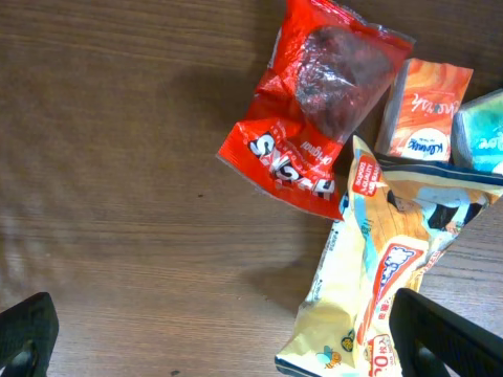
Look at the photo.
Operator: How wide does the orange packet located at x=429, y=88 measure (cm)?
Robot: 5.0 cm.
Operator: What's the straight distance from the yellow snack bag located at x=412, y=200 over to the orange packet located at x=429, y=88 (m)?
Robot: 0.087 m.
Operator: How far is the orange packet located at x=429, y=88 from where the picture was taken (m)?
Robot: 0.254 m.
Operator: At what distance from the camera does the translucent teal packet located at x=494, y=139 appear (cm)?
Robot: 26.6 cm.
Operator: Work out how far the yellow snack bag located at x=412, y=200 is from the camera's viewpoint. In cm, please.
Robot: 24.1 cm.
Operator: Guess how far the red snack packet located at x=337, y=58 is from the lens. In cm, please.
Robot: 24.1 cm.
